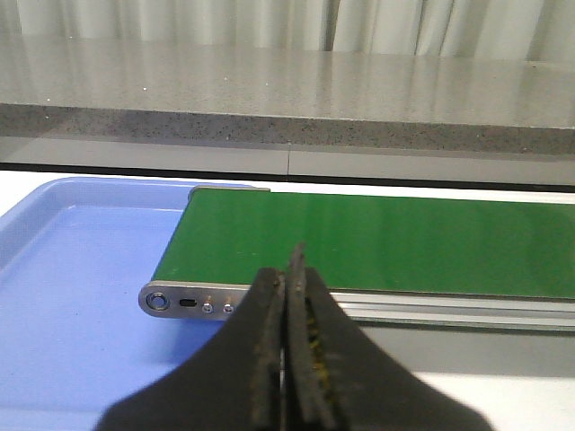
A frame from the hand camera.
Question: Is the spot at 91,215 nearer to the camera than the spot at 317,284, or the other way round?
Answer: spot at 317,284

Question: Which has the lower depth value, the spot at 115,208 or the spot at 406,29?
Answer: spot at 115,208

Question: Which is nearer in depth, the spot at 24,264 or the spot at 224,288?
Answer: spot at 224,288

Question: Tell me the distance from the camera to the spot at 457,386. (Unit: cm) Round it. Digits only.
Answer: 32

